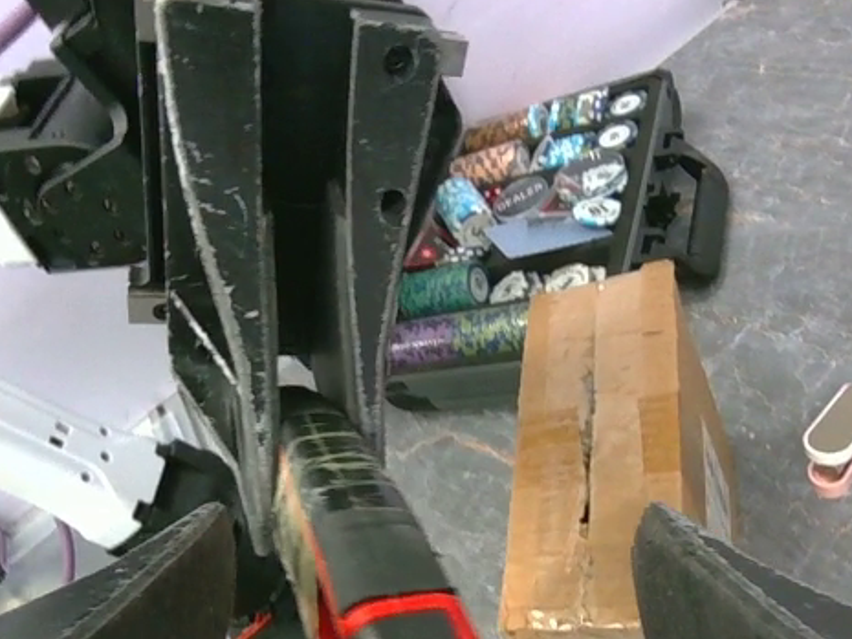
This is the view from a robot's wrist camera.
the cardboard box located at (622, 440) lateral position vs fingertips (centimeters; count right as positive): 8.0
forward distance from the gripper tips along the tool axis to the cardboard box located at (622, 440) (centimeters): 13.3
